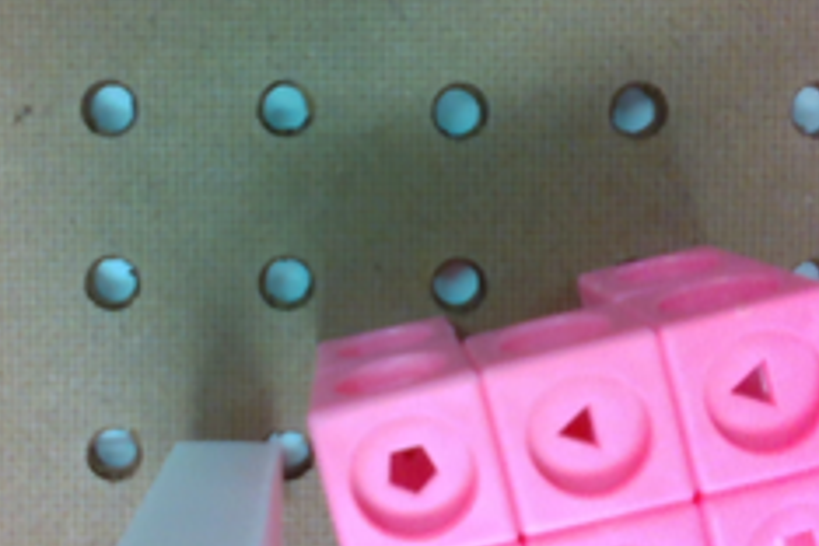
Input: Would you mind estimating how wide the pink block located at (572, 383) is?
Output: 0.019 m.
